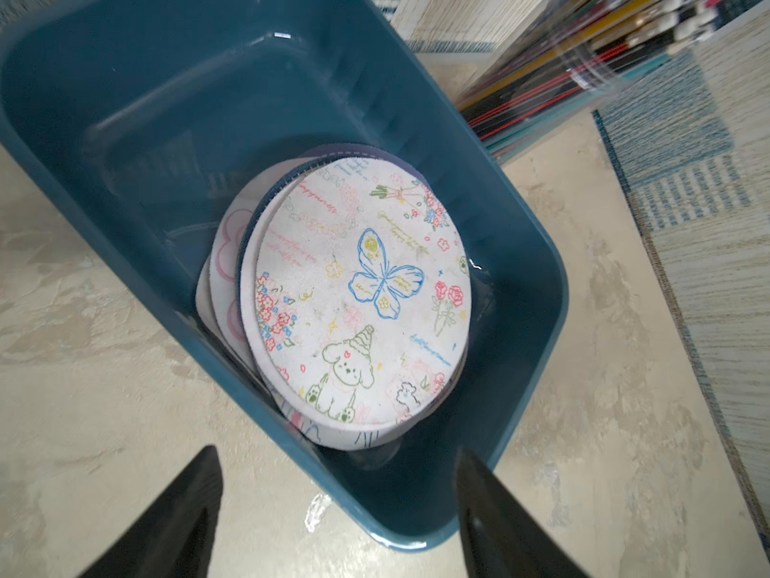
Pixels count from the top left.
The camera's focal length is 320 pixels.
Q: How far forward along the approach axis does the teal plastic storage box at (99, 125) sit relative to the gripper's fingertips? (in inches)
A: 6.9 in
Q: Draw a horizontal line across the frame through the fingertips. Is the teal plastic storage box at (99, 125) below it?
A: no
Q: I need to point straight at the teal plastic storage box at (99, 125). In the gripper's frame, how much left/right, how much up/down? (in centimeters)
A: left: 16.9 cm; up: 7.9 cm
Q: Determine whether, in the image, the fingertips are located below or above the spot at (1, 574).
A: above
